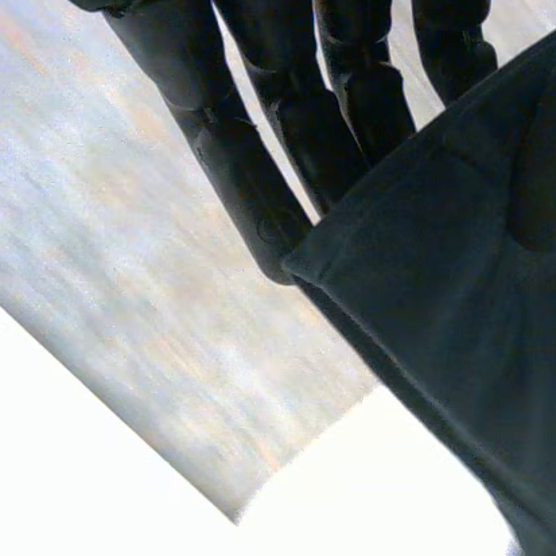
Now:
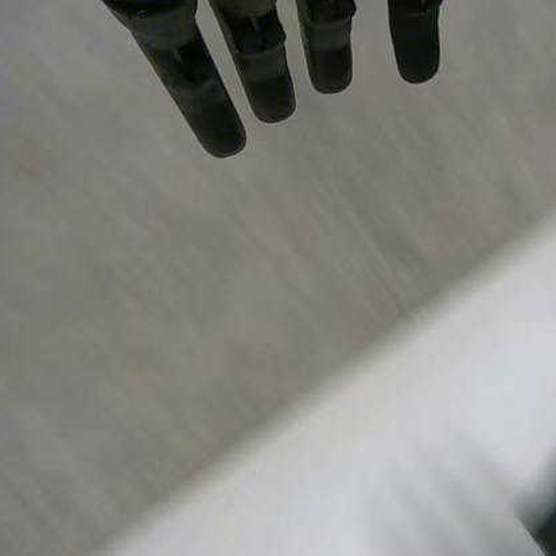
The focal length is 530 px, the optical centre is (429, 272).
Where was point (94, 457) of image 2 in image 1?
[278, 380]
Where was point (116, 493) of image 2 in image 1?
[298, 412]
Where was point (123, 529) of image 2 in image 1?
[307, 443]
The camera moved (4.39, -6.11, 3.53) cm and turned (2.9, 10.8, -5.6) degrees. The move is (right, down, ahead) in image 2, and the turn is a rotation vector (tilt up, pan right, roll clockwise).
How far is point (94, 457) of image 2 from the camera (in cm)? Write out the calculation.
Match in image 1: (278, 380)
Lens distortion: small
Corrected for the turn = (278, 380) rotated by (-2.9, -10.8, 5.6) degrees = (147, 396)
Shift in y = 396 - 457 = -61 px
Pixels from centre = 396 - 272 = 124 px
Depth = (focal length * move down - pixels from centre * move ahead) / shift = (530 * (-6.11) - 124 * 3.53) / (-61) = (-3238.3 - 437.72) / (-61) = -3676.02 / (-61) = 60.3 cm
